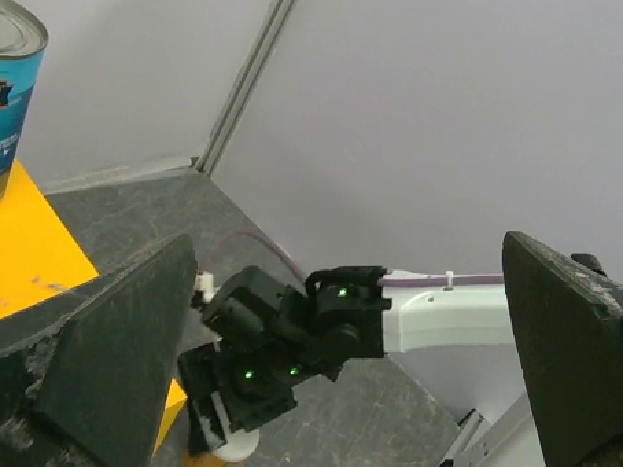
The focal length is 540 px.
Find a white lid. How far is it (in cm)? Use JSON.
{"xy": [240, 444], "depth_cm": 56.1}
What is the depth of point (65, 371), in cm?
8.4
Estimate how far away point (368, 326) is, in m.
0.47
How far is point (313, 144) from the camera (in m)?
1.03
